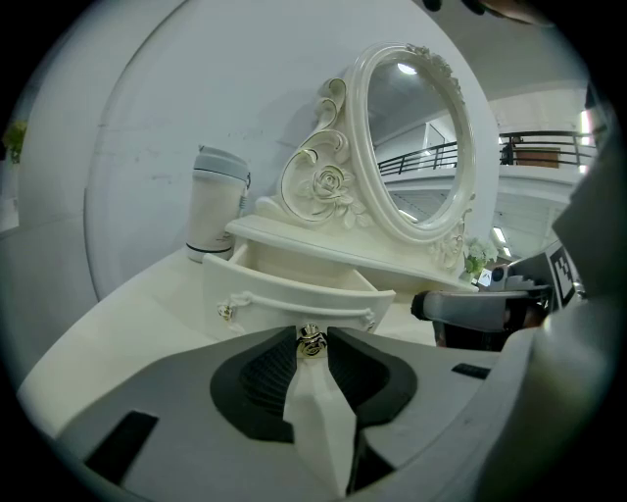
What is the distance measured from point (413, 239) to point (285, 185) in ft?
1.121

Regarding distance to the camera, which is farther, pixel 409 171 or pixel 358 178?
pixel 409 171

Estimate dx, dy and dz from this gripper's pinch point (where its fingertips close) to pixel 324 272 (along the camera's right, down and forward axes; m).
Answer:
(0.007, -0.025, 0.084)

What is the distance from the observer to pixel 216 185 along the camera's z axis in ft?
0.590

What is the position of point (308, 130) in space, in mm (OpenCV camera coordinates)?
(-12, -268, 277)

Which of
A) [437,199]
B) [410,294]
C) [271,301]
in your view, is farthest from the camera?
[437,199]

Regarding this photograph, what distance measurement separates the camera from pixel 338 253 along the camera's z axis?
6.70 inches

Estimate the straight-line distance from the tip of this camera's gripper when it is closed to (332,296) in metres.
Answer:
0.020

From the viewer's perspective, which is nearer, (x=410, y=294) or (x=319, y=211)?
(x=319, y=211)

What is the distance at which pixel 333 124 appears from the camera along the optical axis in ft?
0.772

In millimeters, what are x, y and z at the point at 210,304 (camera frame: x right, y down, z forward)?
(-85, 44, 103)

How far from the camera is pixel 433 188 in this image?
288.8 centimetres

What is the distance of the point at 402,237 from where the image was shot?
33.9 centimetres

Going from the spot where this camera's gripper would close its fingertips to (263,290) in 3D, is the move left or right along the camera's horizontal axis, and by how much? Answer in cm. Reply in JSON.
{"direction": "left", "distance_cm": 4.4}

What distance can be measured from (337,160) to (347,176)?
3.9 centimetres

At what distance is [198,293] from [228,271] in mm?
105

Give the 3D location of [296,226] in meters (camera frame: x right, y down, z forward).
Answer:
(-0.032, -0.045, 0.275)

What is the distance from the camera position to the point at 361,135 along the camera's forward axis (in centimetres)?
24.1

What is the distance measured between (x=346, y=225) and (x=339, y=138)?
17.6cm

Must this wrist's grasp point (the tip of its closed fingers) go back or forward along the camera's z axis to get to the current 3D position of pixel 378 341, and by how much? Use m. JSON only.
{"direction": "back", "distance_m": 0.039}

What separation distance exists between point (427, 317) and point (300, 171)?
11.08 inches

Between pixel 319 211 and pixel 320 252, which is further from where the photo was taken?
pixel 319 211

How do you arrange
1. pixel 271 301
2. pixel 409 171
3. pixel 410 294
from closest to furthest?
pixel 271 301, pixel 410 294, pixel 409 171

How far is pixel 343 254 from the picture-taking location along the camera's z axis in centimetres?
17.3

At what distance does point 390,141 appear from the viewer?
3421 mm

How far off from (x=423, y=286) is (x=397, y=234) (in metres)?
0.183

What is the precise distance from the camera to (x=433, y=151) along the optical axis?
3.194m
